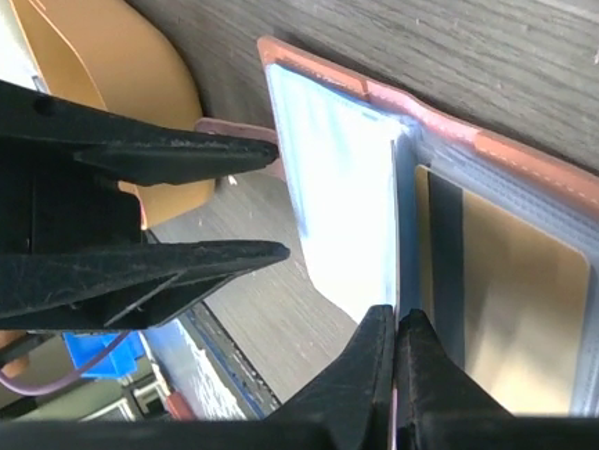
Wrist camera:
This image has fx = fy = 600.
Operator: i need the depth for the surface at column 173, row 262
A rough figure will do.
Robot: approx. 22 cm
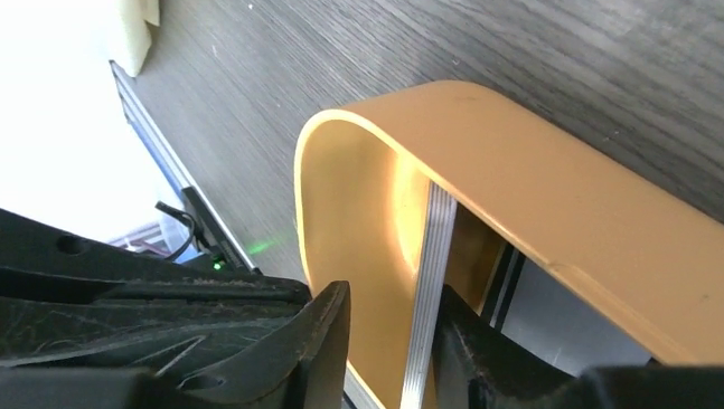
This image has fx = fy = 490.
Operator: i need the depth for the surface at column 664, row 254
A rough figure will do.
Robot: approx. 8 cm
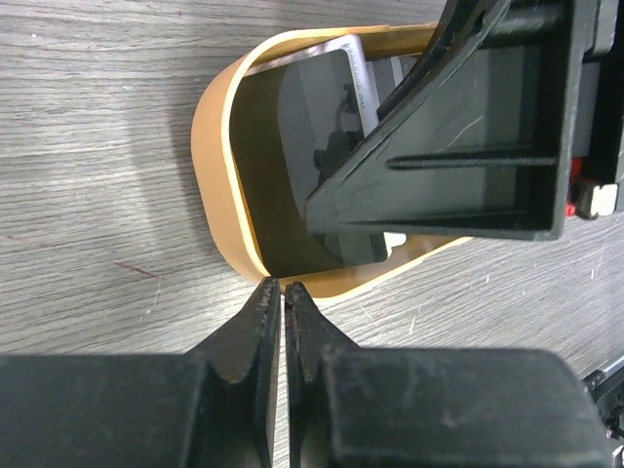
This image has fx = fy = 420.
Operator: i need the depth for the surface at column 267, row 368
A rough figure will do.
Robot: approx. 8 cm
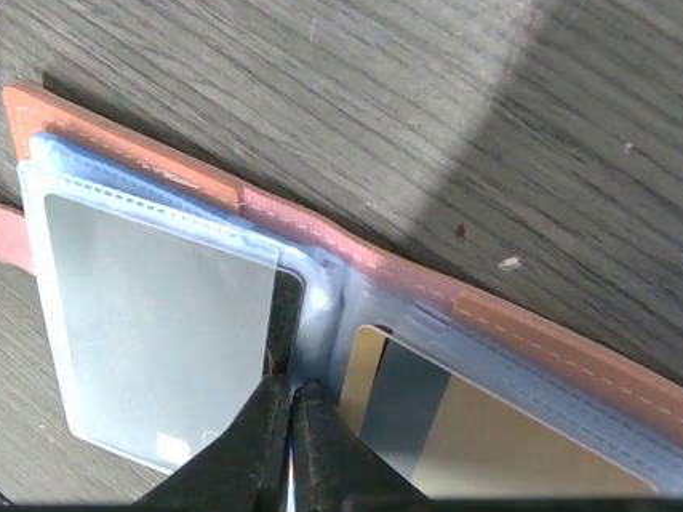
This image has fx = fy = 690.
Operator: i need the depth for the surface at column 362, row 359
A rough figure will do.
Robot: approx. 12 cm
